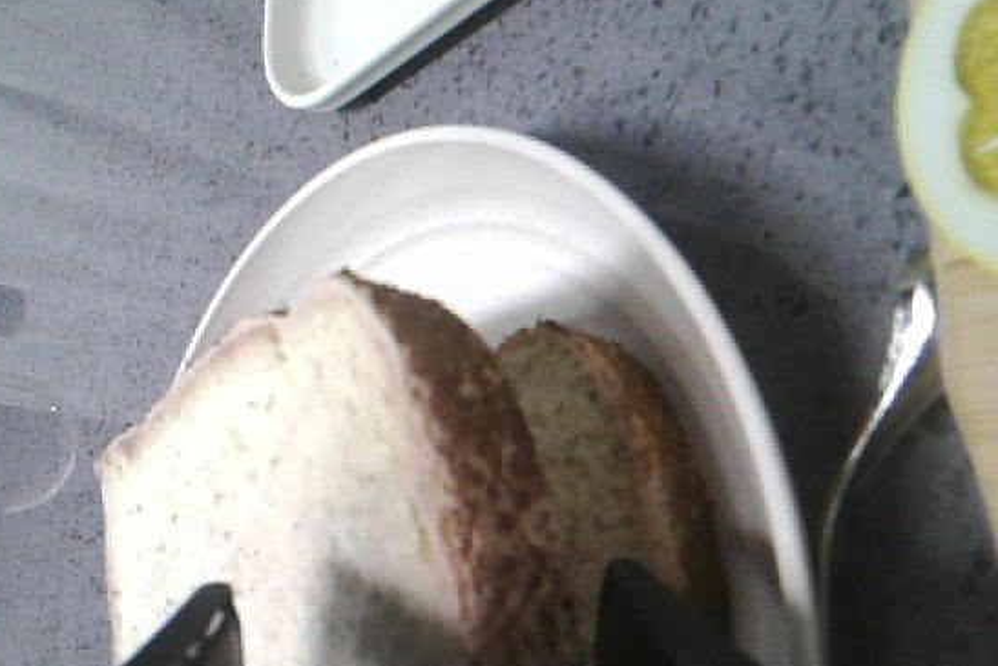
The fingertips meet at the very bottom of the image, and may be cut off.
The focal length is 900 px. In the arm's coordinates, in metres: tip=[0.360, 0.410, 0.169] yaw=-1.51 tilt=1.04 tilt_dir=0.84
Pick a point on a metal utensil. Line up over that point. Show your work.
Metal utensil: pixel (889, 382)
Going straight down, the gripper lands at: (431, 641)
Gap right in the picture ≈ 0.045 m
Gap up in the picture ≈ 0.031 m
Picture right, in the arm's axes = (cos(yaw), sin(yaw)) = (cos(-1.51), sin(-1.51)) = (0.061, -0.998)
Picture up, in the arm's axes = (-sin(yaw), cos(yaw)) = (0.998, 0.061)
Move = gap right · picture right + gap up · picture up = 0.045 · (0.061, -0.998) + 0.031 · (0.998, 0.061) = (0.034, -0.043) m
Target = tip + move = (0.360, 0.410) + (0.034, -0.043) = (0.394, 0.367) m
Distance to move = √(0.034² + (-0.043)²) = 0.055 m
Lined up before moving (within 0.02 m)? 0.055 ≥ 0.02, so no
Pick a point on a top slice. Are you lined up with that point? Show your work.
Top slice: pixel (307, 528)
Going straight down, the gripper lands at: (431, 641)
Gap right in the picture ≈ -0.017 m
Gap up in the picture ≈ 0.016 m
Picture right, in the arm's axes = (cos(yaw), sin(yaw)) = (cos(-1.51), sin(-1.51)) = (0.061, -0.998)
Picture up, in the arm's axes = (-sin(yaw), cos(yaw)) = (0.998, 0.061)
Move = gap right · picture right + gap up · picture up = -0.017 · (0.061, -0.998) + 0.016 · (0.998, 0.061) = (0.015, 0.018) m
Target = tip + move = (0.360, 0.410) + (0.015, 0.018) = (0.375, 0.428) m
Distance to move = √(0.015² + 0.018²) = 0.023 m
Lined up (within 0.02 m)? 0.023 ≥ 0.02, so no
